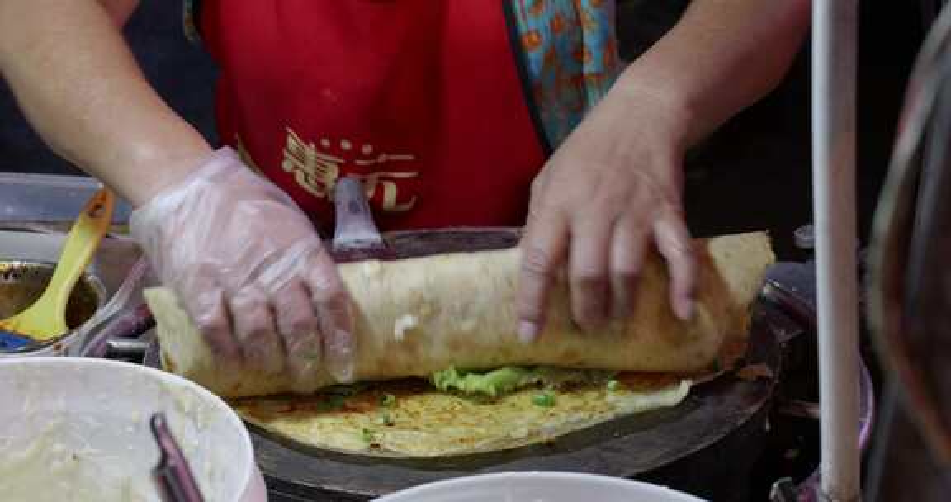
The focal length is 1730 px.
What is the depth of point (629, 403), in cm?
102.2
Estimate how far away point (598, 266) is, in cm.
101.5
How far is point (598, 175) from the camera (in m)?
1.049
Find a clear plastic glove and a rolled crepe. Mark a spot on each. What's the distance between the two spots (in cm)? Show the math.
Clear plastic glove: pixel (248, 269), depth: about 99.9 cm
Rolled crepe: pixel (487, 322), depth: about 104.2 cm
Offset in the image plane: about 14.2 cm
Depth offset = 104.2 - 99.9 = 4.3 cm
Total distance = sqrt(offset in the image plane^2 + depth offset^2) = sqrt(14.2^2 + 4.3^2) = 14.8 cm
